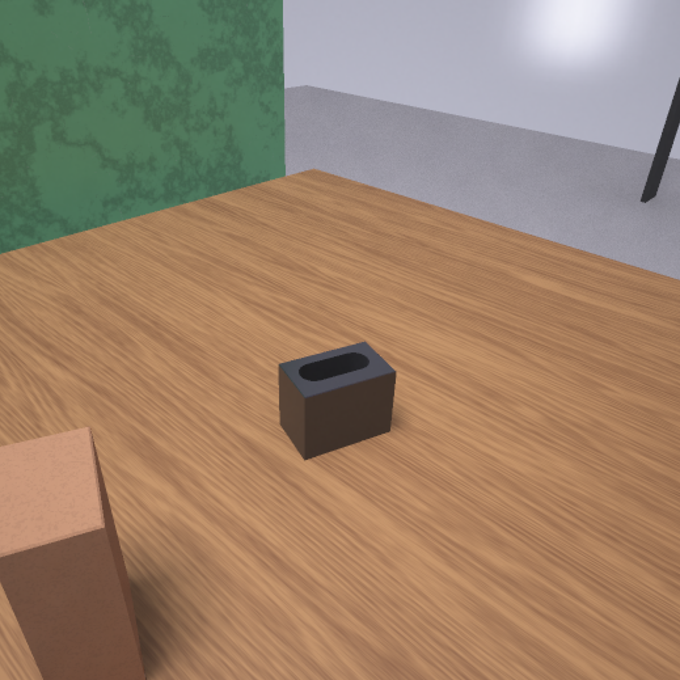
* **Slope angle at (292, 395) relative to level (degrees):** 89°
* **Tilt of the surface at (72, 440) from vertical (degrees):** 90°
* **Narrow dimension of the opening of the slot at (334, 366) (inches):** 0.8 inches
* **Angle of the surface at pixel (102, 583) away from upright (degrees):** 0°
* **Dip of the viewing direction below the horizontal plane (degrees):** 32°
